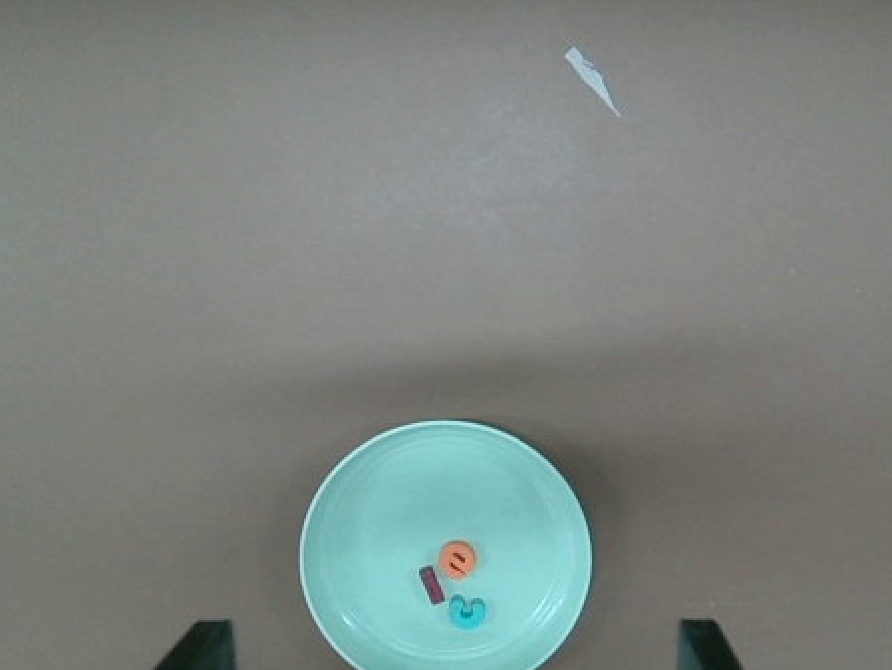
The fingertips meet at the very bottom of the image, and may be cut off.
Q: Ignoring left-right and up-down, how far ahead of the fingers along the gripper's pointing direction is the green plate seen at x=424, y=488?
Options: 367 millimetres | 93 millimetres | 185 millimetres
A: 367 millimetres
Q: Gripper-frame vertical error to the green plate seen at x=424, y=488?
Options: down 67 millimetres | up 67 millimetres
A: down 67 millimetres
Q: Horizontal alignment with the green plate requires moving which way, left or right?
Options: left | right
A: left
